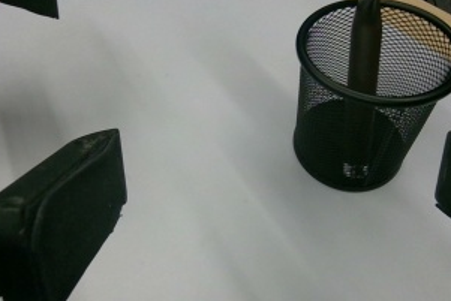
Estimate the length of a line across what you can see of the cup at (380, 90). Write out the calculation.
Real span ≈ 12.3 cm
Endpoints: (377, 186), (384, 0)
Span in pixels = √((384 - 377)² + (186 - 0)²) = 186 px
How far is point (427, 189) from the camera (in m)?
0.227
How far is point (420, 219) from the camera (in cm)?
21.5
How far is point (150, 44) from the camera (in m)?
0.344
